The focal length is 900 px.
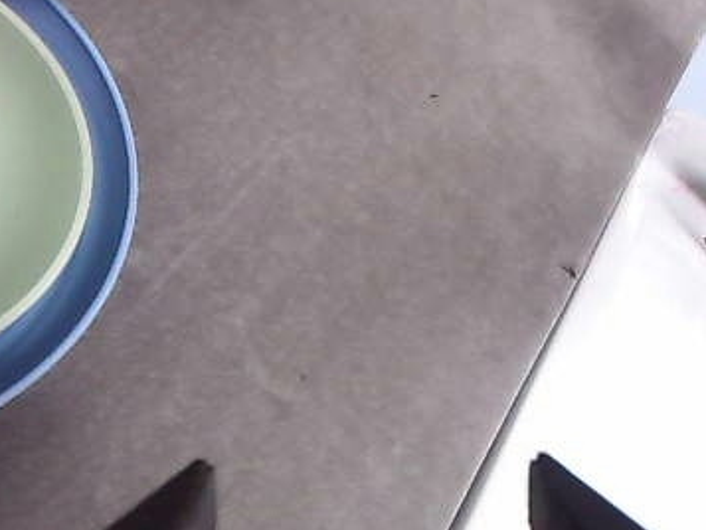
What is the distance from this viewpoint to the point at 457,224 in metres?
0.410

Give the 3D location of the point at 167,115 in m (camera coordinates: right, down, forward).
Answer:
(-0.075, -0.061, 0.366)

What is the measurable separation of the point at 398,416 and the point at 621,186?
0.631 ft

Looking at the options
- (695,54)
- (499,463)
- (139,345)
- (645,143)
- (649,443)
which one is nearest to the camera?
(139,345)

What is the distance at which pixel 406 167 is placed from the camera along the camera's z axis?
0.409 m

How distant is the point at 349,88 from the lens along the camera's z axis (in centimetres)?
41.2

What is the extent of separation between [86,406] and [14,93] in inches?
4.30

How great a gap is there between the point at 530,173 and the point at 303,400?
0.573ft

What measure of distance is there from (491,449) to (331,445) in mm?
73

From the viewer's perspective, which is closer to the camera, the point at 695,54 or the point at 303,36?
the point at 303,36

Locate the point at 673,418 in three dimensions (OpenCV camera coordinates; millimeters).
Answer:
(151, 72, 420)

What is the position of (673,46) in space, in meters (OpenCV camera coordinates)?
(0.191, -0.130, 0.533)

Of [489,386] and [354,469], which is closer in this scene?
[354,469]

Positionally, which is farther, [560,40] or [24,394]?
[560,40]

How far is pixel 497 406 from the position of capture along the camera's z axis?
14.97 inches

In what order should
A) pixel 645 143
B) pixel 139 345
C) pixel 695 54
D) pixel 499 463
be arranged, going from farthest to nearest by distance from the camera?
pixel 695 54
pixel 645 143
pixel 499 463
pixel 139 345

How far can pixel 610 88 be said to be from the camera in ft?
1.616

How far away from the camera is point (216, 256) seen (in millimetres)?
352

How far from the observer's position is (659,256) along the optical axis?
0.458m

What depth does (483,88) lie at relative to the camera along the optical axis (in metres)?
0.451

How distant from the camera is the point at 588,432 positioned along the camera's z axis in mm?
395

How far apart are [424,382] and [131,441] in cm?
12.1

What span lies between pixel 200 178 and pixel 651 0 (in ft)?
1.067
